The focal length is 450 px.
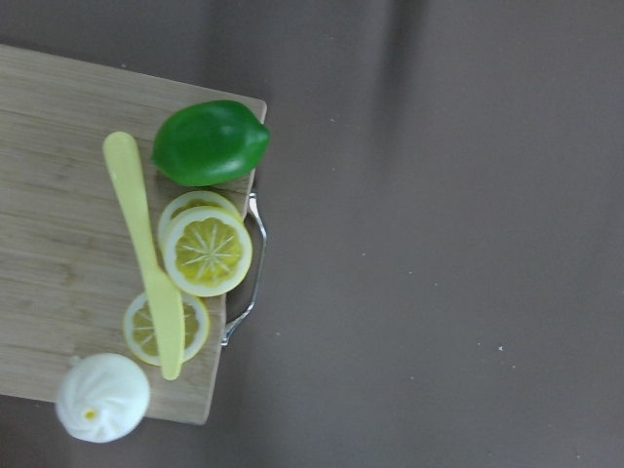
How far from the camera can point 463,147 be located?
35.8 cm

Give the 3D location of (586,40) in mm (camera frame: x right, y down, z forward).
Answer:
(220, -154, 359)

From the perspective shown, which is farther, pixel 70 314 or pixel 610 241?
pixel 610 241

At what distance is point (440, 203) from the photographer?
0.36 metres

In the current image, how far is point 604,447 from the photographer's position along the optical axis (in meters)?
0.42

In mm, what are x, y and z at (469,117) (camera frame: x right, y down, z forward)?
(124, -91, 356)

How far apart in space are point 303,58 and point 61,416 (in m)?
0.30

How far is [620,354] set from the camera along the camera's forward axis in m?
0.41

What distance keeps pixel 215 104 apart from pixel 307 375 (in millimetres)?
222

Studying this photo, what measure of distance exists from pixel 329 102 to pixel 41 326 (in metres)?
0.26

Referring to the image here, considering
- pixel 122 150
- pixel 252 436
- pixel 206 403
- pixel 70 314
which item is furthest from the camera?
pixel 252 436

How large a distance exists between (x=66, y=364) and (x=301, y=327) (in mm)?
174

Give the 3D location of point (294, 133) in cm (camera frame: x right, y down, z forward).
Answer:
(-1.3, -7.4, 33.7)

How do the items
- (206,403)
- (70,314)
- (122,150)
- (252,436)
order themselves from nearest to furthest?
(122,150)
(70,314)
(206,403)
(252,436)

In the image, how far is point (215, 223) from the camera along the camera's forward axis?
297 millimetres

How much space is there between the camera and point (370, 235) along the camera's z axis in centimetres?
35.8

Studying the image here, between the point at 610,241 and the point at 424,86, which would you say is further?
the point at 610,241

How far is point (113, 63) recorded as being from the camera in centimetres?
31.6

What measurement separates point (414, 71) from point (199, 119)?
6.77 inches

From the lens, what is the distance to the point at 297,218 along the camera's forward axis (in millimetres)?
345

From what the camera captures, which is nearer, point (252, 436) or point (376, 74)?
point (376, 74)

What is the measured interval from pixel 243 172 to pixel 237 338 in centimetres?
14.0

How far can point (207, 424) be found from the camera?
36.1cm
